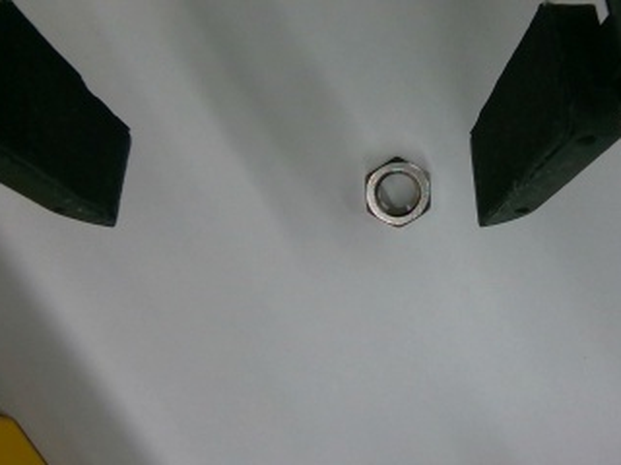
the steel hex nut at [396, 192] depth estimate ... 5.7 inches
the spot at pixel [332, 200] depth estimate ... 5.9 inches
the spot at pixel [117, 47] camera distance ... 6.0 inches
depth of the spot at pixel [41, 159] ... 3.0 inches
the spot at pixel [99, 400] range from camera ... 7.3 inches
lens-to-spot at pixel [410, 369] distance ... 6.3 inches
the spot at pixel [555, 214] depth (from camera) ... 5.5 inches
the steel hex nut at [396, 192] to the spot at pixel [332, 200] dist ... 0.9 inches
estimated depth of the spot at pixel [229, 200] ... 6.2 inches
